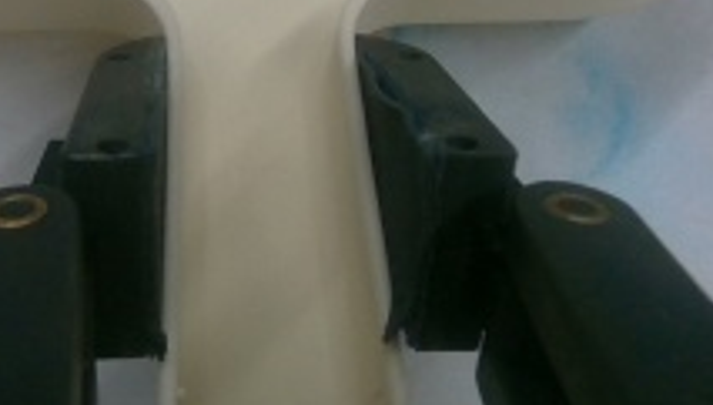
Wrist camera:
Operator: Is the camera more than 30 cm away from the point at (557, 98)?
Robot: no
